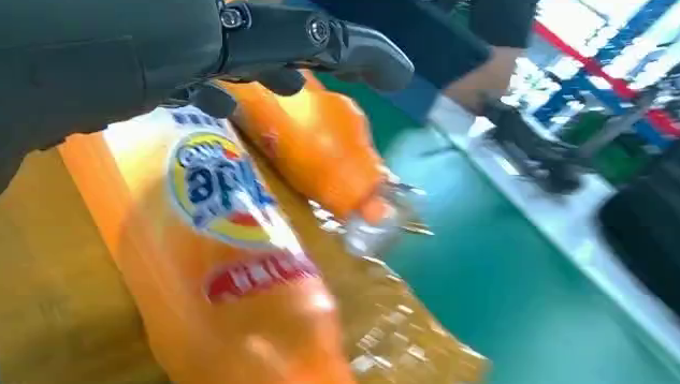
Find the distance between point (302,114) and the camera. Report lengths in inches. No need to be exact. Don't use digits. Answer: twelve inches
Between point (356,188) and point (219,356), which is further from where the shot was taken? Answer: point (356,188)
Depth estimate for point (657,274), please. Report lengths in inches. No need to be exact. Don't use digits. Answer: twenty-six inches
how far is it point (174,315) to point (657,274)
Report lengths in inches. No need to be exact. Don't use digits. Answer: twenty-seven inches
